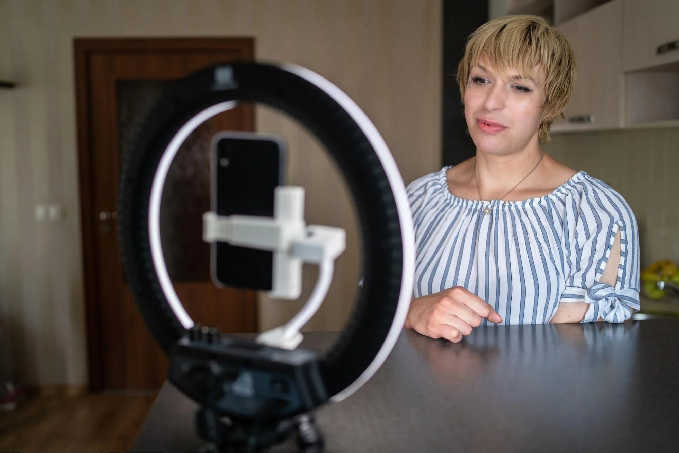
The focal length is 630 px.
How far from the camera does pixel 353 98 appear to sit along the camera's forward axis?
12.4 ft

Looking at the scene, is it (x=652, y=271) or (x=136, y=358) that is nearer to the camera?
(x=652, y=271)

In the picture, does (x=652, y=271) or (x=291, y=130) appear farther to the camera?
(x=291, y=130)

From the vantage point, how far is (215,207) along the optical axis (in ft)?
1.80

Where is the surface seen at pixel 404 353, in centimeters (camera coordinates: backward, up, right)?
(-86, -17, 9)

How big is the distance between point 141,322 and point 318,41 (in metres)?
1.98

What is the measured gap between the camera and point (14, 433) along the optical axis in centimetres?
321

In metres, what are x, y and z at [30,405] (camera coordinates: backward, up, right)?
(-3.60, -1.02, -1.77)

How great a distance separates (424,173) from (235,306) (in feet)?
4.61

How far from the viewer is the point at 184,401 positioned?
2.29 feet

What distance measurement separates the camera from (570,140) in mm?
3141

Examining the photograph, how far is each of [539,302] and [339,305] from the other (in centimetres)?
260

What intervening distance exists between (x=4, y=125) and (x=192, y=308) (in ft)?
4.90

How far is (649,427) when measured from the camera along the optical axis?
2.08 ft

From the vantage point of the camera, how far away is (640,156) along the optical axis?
2.59 meters

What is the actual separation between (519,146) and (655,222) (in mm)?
1464

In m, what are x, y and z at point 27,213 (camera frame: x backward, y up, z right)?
(-3.63, 0.07, -1.80)

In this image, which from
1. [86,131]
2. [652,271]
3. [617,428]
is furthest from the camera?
[86,131]

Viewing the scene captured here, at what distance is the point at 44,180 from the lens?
362 cm

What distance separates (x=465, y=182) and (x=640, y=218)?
146 cm

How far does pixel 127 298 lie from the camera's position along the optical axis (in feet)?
12.3

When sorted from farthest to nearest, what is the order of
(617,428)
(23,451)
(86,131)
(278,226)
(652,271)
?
(86,131), (23,451), (652,271), (617,428), (278,226)
